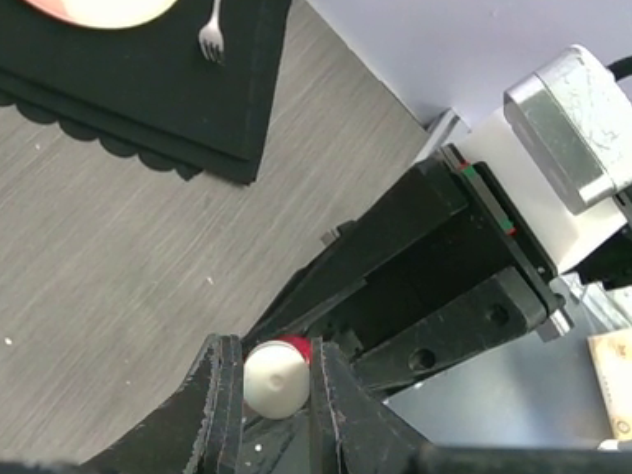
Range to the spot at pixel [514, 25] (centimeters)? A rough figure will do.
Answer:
73 centimeters.
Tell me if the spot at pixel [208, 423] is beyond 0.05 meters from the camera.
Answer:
Yep.
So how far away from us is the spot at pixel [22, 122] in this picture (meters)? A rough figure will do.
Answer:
0.56 meters.
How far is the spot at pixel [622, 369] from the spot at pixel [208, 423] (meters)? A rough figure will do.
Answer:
0.86 meters.
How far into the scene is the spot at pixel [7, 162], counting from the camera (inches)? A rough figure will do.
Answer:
21 inches.
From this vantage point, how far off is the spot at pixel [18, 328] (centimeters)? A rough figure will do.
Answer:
51 centimeters.
